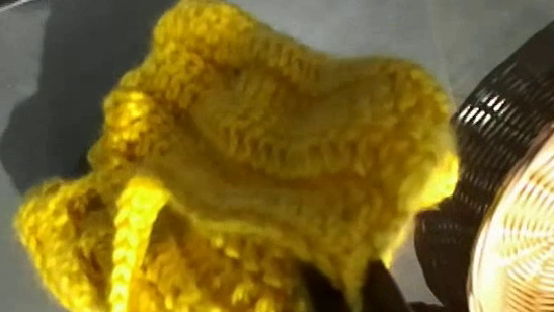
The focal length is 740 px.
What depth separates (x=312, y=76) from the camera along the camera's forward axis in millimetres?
184

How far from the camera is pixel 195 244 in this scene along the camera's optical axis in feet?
0.577

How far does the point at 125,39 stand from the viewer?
349 millimetres

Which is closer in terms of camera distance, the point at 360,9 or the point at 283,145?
the point at 283,145

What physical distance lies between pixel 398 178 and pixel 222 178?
4.2 centimetres

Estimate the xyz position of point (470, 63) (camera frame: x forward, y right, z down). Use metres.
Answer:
(0.383, 0.094, -0.045)

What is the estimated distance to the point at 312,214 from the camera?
159 millimetres

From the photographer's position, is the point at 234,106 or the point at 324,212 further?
the point at 234,106

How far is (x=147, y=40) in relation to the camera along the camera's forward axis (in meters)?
0.351

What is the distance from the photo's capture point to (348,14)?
0.367 metres

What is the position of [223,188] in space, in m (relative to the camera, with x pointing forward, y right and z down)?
(0.172, -0.013, 0.008)

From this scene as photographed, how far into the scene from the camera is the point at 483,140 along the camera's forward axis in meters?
0.394

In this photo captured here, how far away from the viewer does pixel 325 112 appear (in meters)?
0.175

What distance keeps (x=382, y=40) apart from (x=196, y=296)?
9.07 inches

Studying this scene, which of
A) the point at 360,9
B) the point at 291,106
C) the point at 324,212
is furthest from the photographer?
the point at 360,9

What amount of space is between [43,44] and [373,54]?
0.516 feet

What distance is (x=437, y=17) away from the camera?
375 mm

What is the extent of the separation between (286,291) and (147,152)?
0.052 meters

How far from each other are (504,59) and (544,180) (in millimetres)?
67

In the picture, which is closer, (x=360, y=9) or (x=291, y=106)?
(x=291, y=106)

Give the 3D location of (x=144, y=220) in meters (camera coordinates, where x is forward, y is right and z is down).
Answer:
(0.175, -0.032, 0.015)

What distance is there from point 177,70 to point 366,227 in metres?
0.069

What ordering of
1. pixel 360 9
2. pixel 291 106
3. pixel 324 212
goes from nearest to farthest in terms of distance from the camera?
1. pixel 324 212
2. pixel 291 106
3. pixel 360 9
